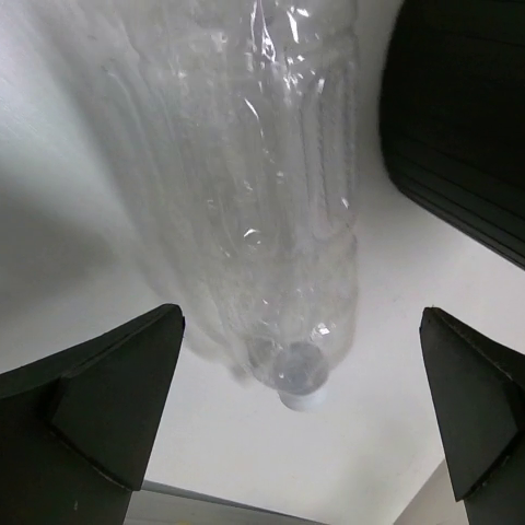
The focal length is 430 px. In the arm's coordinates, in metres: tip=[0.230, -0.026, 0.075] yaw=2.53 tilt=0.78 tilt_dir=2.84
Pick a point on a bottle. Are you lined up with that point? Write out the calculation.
Bottle: at (251, 79)
Going straight down, the gripper lands at: (201, 238)
Gap right in the picture ~ 0.032 m
Gap up in the picture ~ 0.060 m
Picture right, in the arm's axes = (cos(yaw), sin(yaw)) = (cos(2.53), sin(2.53)) = (-0.819, 0.574)
Picture up, in the arm's axes = (-sin(yaw), cos(yaw)) = (-0.574, -0.819)
Move = gap right * picture right + gap up * picture up = 0.032 * (-0.819, 0.574) + 0.060 * (-0.574, -0.819) = (-0.061, -0.031) m
New position = tip + move = (0.230, -0.026) + (-0.061, -0.031) = (0.169, -0.057) m
Length of the move = sqrt((-0.061)**2 + (-0.031)**2) = 0.068 m
Lined up (within 0.02 m)? 0.068 >= 0.02, so no
